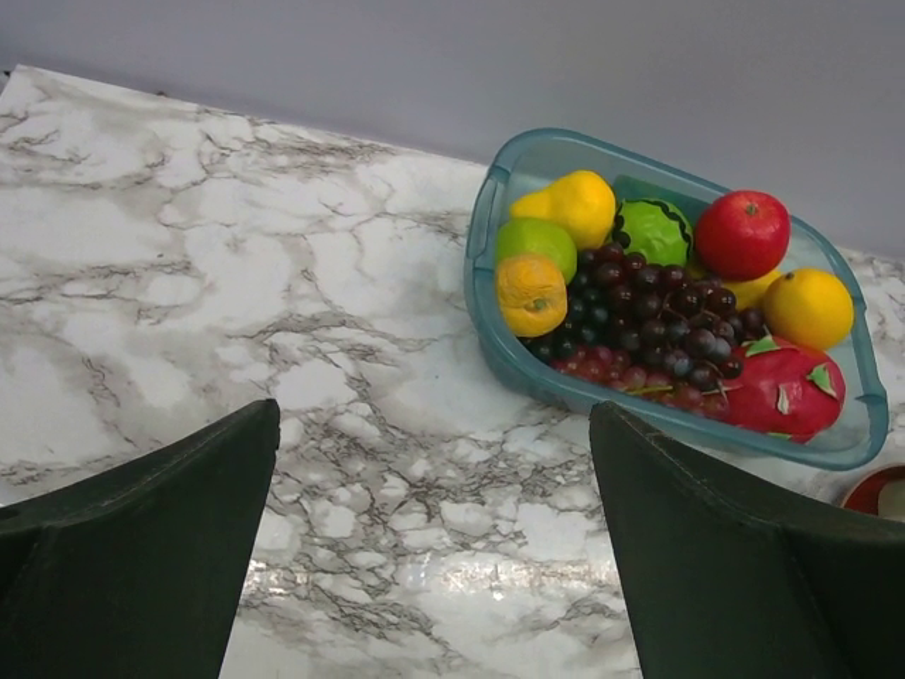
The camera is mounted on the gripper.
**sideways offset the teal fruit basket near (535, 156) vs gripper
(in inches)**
3.0 in right

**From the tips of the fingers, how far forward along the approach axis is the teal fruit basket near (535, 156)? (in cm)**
About 35.3 cm

